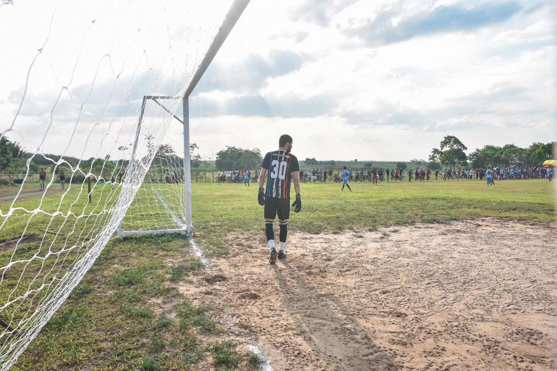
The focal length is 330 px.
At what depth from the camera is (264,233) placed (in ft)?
24.9

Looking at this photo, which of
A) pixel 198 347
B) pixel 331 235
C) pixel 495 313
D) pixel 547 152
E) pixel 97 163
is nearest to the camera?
pixel 198 347

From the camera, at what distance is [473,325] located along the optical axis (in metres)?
3.19

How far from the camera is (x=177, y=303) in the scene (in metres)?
3.68

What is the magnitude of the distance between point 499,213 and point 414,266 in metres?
7.31

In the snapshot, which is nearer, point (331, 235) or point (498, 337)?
point (498, 337)

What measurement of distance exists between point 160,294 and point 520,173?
178 feet

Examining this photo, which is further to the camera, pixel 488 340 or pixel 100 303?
pixel 100 303

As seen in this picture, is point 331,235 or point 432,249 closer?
point 432,249

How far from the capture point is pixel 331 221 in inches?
352

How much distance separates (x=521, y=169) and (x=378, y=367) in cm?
5477

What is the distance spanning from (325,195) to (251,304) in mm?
15038

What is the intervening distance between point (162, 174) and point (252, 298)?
545 inches

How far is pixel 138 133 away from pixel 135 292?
3.88 metres

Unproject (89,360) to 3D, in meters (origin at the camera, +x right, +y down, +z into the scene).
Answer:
(-1.51, 1.40, 2.65)

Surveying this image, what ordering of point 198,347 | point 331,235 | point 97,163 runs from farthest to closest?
point 331,235 → point 97,163 → point 198,347

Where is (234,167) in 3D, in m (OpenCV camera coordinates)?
(-9.67, -3.83, 72.38)

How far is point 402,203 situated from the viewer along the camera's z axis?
43.0 feet

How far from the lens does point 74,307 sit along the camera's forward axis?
3572 mm

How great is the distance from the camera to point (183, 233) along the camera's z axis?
24.0 ft

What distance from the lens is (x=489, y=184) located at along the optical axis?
95.0 feet

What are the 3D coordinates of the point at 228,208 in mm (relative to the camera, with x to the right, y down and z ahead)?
(-1816, 835, 12156)

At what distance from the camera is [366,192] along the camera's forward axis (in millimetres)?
20328
